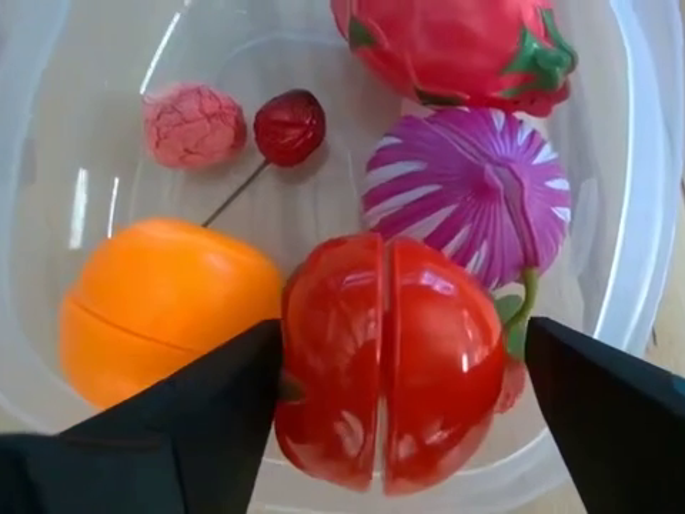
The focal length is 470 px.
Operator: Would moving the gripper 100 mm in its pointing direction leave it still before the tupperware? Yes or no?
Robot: No.
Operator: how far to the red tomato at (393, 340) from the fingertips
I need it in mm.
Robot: 25 mm.
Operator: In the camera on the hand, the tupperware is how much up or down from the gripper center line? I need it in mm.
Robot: 27 mm up.
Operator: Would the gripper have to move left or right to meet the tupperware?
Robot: Left.
